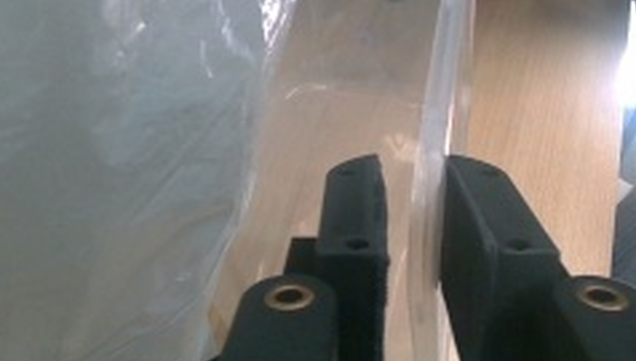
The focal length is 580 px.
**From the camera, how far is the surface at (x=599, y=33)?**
About 33.1 cm from the camera.

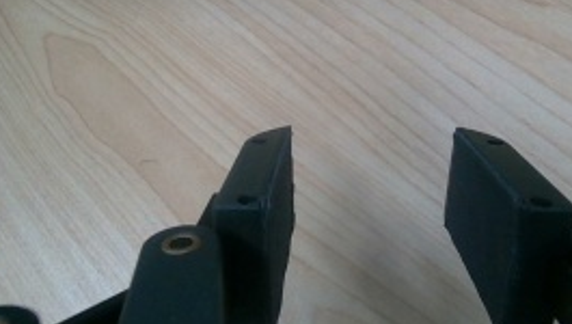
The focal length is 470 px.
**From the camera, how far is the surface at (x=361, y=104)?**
About 15.5 cm from the camera.

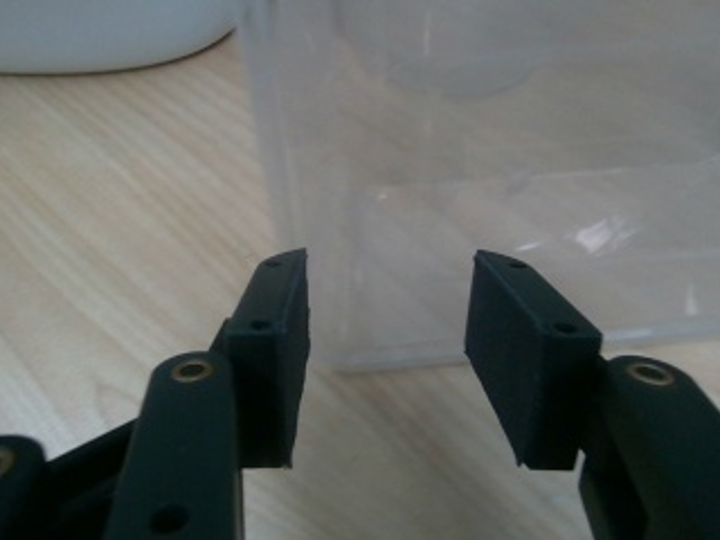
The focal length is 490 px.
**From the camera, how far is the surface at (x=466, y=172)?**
About 17.6 cm from the camera.

